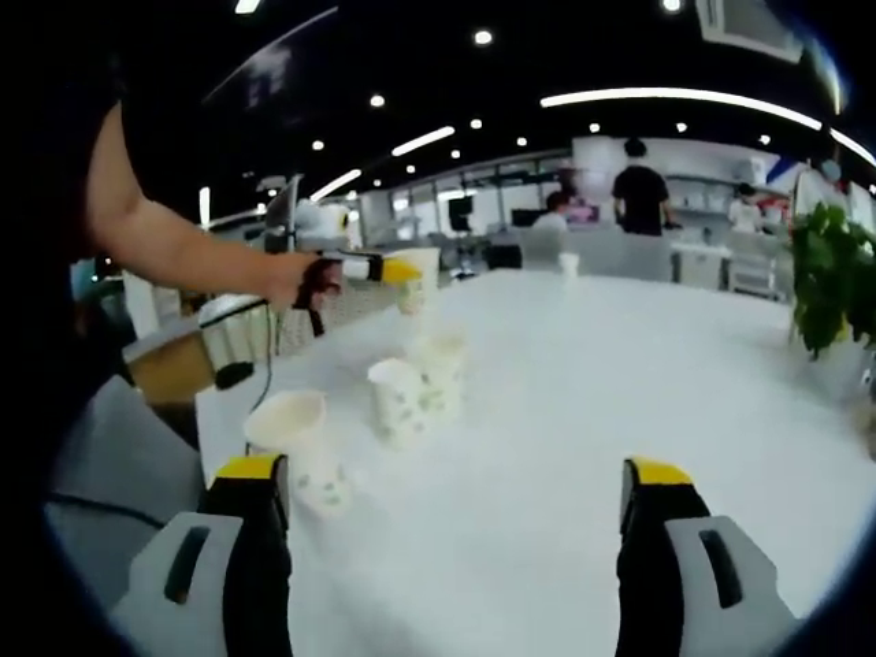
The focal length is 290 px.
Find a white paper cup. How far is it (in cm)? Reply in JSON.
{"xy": [397, 383], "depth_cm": 27.0}
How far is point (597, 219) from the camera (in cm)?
256.9
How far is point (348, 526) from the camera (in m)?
0.194
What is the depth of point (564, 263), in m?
0.907
